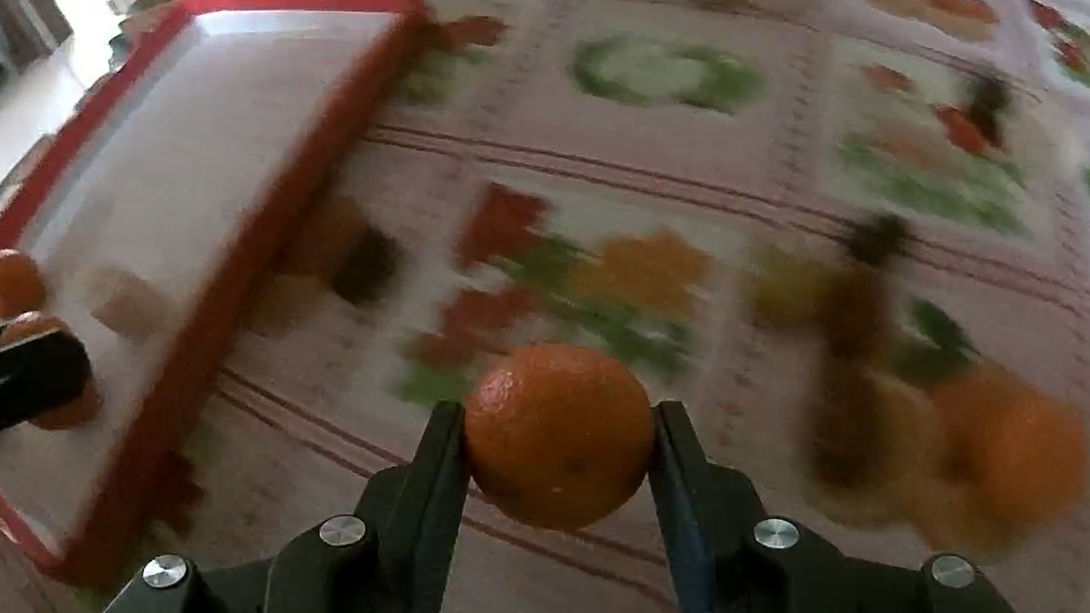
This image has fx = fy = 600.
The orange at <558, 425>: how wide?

roughly 3.4 centimeters

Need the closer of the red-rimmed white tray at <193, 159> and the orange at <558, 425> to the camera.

the orange

